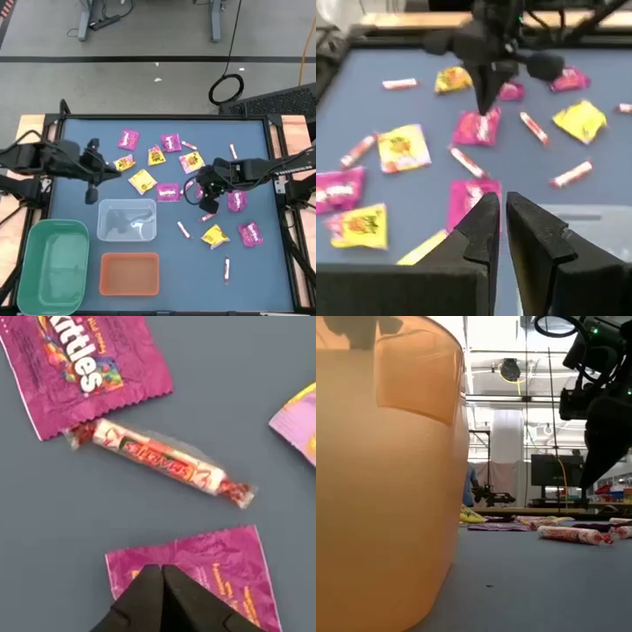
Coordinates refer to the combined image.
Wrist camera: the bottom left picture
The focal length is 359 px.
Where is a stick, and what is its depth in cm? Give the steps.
Pixel: (155, 447)
Endpoints: (76, 427), (254, 490)
Size in the image = √((254 − 76)² + (490 − 427)²) = 189 px
True size ≈ 9.1 cm
Distance = focal length × true size ÷ size in the image = 359 × 9.1 ÷ 189 = 17.3 cm
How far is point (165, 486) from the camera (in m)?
0.17
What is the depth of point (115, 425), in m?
0.17
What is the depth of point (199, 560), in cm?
16.4
